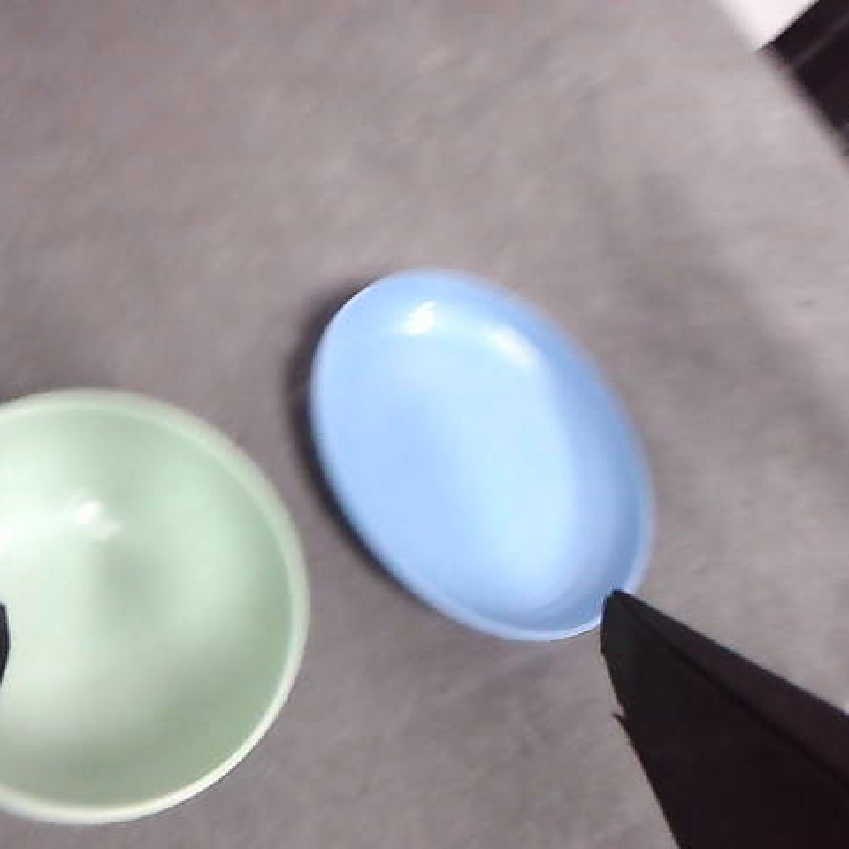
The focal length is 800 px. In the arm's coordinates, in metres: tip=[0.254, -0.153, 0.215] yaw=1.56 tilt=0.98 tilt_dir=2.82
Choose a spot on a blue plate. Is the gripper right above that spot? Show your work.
Blue plate: pixel (481, 455)
Where the gripper would land: (74, 791)
Offset right in the picture ≈ 0.183 m
Offset up in the picture ≈ 0.170 m
Picture right, in the arm's axes = (cos(yaw), sin(yaw)) = (cos(1.56), sin(1.56)) = (0.011, 1.000)
Picture up, in the arm's axes = (-sin(yaw), cos(yaw)) = (-1.000, 0.011)
Move = offset right × picture right + offset up × picture up = 0.183 × (0.011, 1.000) + 0.170 × (-1.000, 0.011) = (-0.168, 0.185) m
Target = tip + move = (0.254, -0.153) + (-0.168, 0.185) = (0.086, 0.032) m
Length of the move = √((-0.168)² + 0.185²) = 0.250 m
Lined up (within 0.02 m)? 0.250 ≥ 0.02, so no
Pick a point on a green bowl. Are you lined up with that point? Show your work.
Green bowl: pixel (137, 547)
Where the gripper would land: (74, 791)
Offset right in the picture ≈ 0.010 m
Offset up in the picture ≈ 0.090 m
Picture right, in the arm's axes = (cos(yaw), sin(yaw)) = (cos(1.56), sin(1.56)) = (0.011, 1.000)
Picture up, in the arm's axes = (-sin(yaw), cos(yaw)) = (-1.000, 0.011)
Move = offset right × picture right + offset up × picture up = 0.010 × (0.011, 1.000) + 0.090 × (-1.000, 0.011) = (-0.090, 0.011) m
Target = tip + move = (0.254, -0.153) + (-0.090, 0.011) = (0.164, -0.142) m
Length of the move = √((-0.090)² + 0.011²) = 0.091 m
Lined up (within 0.02 m)? 0.091 ≥ 0.02, so no
